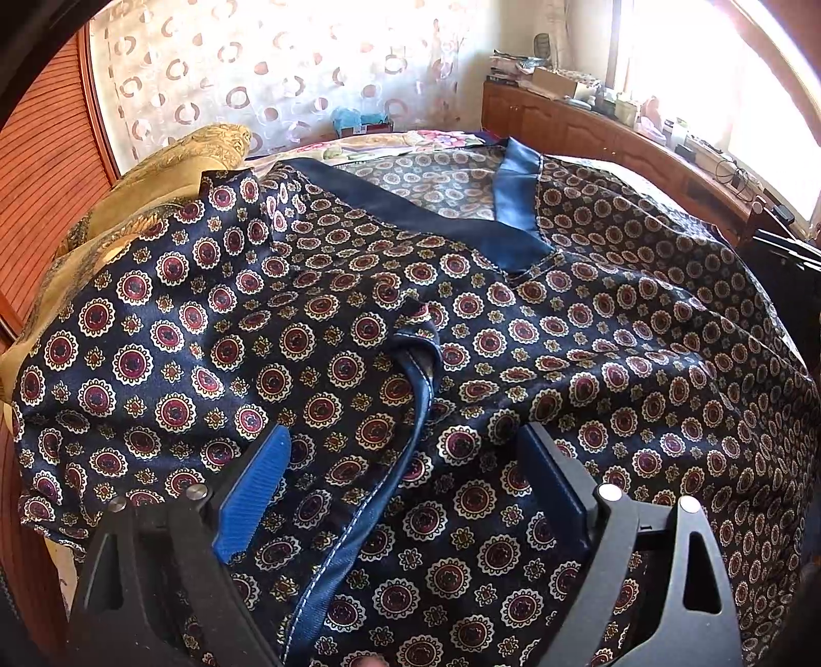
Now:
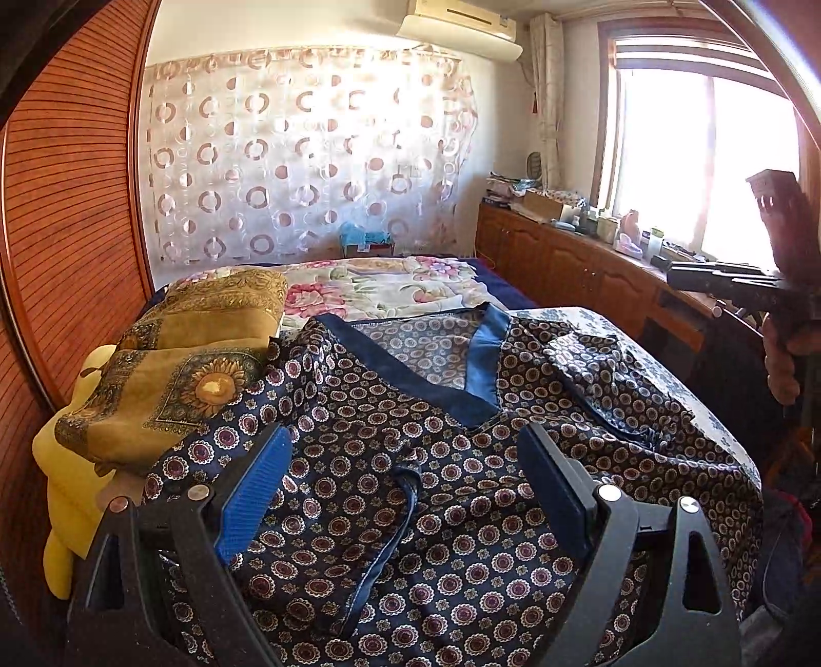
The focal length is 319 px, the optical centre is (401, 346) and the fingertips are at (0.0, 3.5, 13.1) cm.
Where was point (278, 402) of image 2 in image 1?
[192, 248]
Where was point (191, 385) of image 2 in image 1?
[92, 262]
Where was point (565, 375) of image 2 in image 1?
[627, 219]
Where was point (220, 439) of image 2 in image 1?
[88, 323]
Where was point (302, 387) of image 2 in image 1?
[240, 226]
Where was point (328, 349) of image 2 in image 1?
[296, 190]
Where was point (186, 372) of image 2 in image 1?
[95, 249]
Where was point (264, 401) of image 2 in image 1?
[166, 249]
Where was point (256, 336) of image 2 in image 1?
[190, 183]
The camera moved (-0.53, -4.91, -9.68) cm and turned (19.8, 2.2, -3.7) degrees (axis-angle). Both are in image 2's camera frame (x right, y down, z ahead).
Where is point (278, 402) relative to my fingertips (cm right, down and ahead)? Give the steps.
In image 1: (192, 248)
Lens distortion: too large to triangulate
Estimated depth ≈ 22.3 cm
Right of the camera ≈ -9.2 cm
Down from the camera ≈ 4.2 cm
From the fingertips = (right, down, depth) - fingertips = (-9.2, 4.2, 22.3) - (0.0, 3.5, 13.1) = (-9.2, 0.7, 9.2) cm
Between the fingers? no
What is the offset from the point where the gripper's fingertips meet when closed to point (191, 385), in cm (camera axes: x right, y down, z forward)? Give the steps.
In image 1: (92, 262)
Lens distortion: too large to triangulate
Estimated depth ≈ 20.2 cm
Right of the camera ≈ -16.0 cm
Down from the camera ≈ 3.0 cm
From the fingertips = (right, down, depth) - fingertips = (-16.0, 3.0, 20.2) - (0.0, 3.5, 13.1) = (-16.0, -0.5, 7.1) cm
Between the fingers? no
